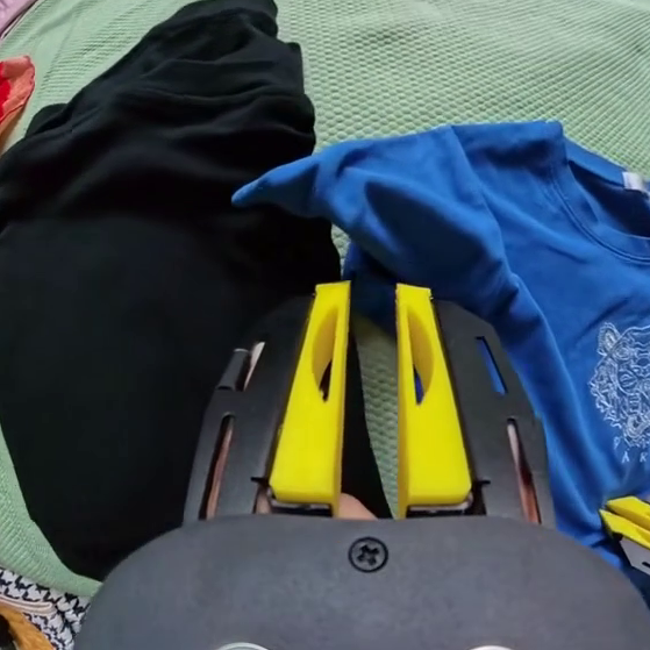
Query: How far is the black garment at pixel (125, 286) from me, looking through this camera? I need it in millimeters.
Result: About 148 mm.
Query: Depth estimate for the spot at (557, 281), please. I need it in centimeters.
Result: About 18.9 cm.
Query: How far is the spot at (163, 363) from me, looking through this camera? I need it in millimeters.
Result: About 151 mm.
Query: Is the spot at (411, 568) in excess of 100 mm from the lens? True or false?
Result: False.
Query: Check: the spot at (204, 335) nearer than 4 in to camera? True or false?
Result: False.
